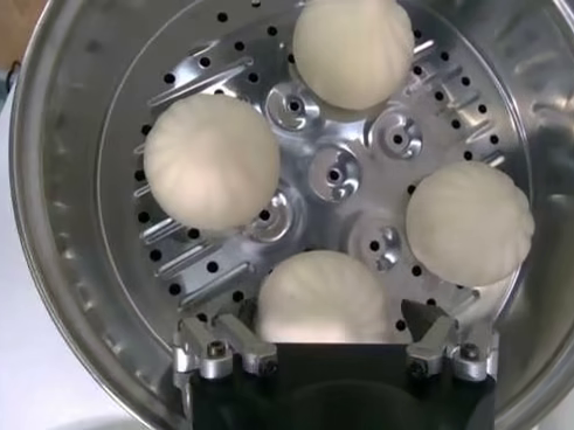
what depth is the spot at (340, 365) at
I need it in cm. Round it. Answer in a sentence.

The depth of the spot at (340, 365) is 15 cm.

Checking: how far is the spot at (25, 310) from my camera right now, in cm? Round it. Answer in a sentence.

Relative to the camera, the spot at (25, 310) sits at a depth of 36 cm.

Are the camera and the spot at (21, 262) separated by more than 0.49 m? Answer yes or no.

no

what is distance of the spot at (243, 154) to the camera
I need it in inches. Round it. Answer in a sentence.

The camera sees the spot at (243, 154) at a depth of 8 in.

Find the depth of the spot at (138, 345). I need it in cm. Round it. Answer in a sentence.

In camera coordinates, the spot at (138, 345) has a depth of 21 cm.

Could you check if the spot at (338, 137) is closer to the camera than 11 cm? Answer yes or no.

no

